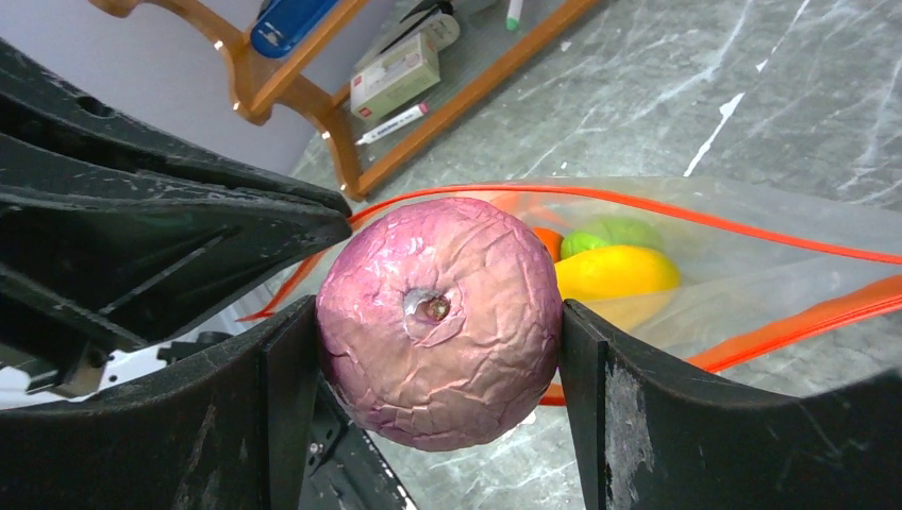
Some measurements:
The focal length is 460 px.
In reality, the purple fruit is 0.068 m wide.
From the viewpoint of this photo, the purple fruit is 0.122 m away.
